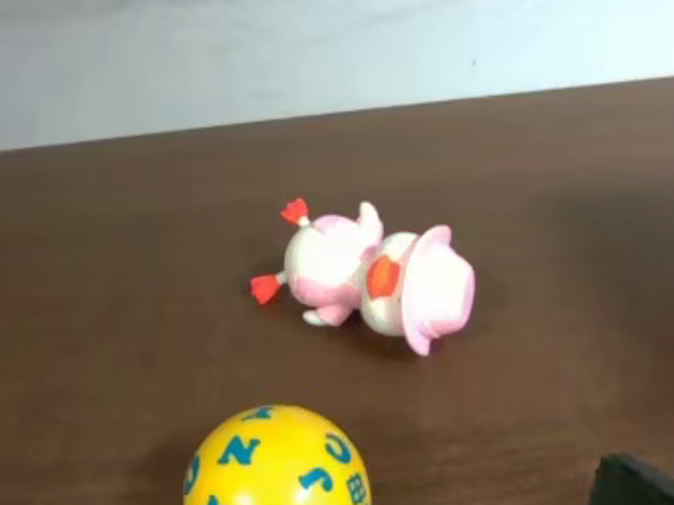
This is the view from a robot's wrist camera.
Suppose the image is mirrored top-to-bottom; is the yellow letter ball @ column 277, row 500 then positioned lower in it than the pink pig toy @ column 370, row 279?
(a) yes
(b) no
b

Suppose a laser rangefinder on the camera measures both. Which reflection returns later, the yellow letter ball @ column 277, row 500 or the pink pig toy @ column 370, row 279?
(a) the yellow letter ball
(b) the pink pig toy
b

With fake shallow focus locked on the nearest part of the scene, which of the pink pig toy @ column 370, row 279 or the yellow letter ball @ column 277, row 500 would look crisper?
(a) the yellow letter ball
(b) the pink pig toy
a

